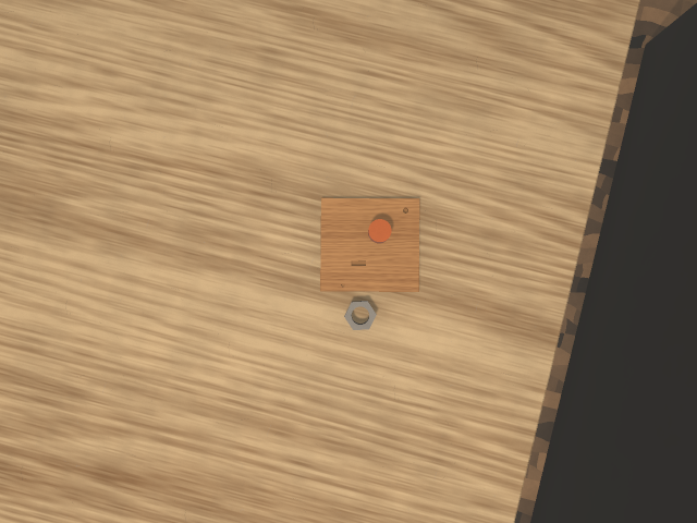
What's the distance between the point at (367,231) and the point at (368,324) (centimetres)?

Approx. 10.7 centimetres

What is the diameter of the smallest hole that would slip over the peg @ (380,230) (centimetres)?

Approx. 2.6 centimetres

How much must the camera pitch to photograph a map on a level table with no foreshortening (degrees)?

Approx. 2°

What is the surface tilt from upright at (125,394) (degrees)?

Approx. 90°

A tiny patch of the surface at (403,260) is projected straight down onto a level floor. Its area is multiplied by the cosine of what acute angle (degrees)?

Approx. 0°

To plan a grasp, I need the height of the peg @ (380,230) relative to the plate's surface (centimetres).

Approx. 2.4 centimetres

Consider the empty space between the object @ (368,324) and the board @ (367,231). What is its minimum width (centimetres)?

Approx. 1.1 centimetres

